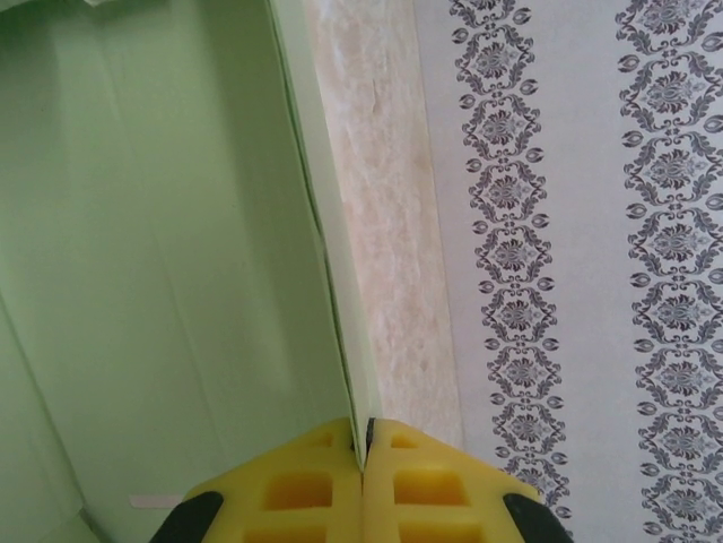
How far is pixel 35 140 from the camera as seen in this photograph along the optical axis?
136mm

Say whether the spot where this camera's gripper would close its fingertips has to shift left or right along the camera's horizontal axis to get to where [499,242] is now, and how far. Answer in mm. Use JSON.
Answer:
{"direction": "right", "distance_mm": 133}

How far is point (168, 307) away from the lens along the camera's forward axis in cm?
15.4

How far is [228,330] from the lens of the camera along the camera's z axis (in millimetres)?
163

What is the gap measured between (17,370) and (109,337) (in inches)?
1.00

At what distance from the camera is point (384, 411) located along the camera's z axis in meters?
0.32

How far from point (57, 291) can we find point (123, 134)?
0.184 ft

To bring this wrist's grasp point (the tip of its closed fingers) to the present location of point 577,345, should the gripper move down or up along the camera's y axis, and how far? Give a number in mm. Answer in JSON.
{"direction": "down", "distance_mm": 30}

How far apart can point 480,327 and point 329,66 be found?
28.9 centimetres

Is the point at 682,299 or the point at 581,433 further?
the point at 581,433

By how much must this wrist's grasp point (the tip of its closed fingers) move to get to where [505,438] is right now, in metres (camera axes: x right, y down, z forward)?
(0.150, 0.134, 0.370)

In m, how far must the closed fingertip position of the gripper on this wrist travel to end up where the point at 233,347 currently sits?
0.08

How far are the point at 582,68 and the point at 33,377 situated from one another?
42.6cm

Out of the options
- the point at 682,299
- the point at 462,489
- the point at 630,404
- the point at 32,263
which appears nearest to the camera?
the point at 462,489

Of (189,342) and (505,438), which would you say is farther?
(505,438)

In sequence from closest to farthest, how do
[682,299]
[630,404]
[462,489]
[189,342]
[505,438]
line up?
[462,489] → [189,342] → [682,299] → [630,404] → [505,438]

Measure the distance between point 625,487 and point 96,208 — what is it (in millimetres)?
488

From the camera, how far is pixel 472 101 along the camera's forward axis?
1.366 ft

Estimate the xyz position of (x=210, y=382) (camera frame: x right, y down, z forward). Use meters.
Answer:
(-0.054, 0.038, 0.157)

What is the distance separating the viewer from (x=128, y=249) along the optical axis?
148 millimetres

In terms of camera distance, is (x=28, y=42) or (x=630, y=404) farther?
(x=630, y=404)

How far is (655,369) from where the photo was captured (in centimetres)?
38.8

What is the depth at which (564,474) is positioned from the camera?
442mm

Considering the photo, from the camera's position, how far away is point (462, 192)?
1.431 ft

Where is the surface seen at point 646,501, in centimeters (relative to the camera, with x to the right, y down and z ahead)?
(26.7, 21.1, 41.2)

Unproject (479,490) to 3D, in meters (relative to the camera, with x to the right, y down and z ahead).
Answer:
(0.017, 0.031, 0.063)
